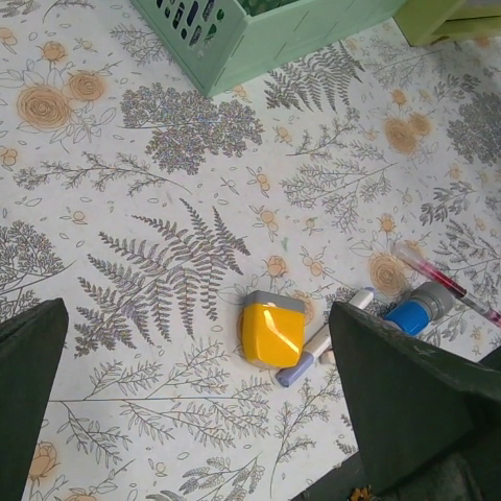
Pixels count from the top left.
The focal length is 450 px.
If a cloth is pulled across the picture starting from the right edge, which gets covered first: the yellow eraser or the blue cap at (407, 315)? the blue cap
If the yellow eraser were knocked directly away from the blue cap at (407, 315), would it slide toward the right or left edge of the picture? left
